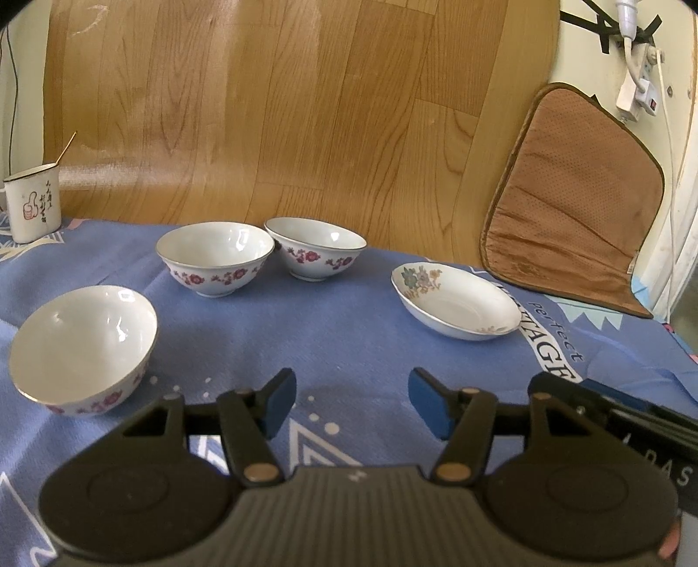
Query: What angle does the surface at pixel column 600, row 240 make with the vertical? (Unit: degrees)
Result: 2
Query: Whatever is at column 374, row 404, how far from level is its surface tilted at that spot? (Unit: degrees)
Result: 0
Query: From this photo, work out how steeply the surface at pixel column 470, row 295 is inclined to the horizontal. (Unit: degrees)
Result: 33
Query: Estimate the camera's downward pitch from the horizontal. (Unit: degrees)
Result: 29
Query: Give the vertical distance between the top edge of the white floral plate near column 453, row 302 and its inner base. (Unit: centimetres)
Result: 1.8
